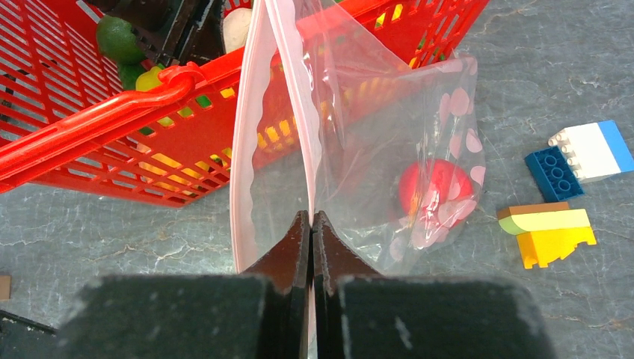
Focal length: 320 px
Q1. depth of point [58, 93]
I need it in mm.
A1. 323 mm.

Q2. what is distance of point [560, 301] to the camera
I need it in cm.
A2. 35.1 cm.

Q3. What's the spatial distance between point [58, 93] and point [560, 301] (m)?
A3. 0.572 m.

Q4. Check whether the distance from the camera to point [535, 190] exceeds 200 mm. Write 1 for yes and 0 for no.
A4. 1

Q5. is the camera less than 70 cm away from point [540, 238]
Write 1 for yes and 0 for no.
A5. 1

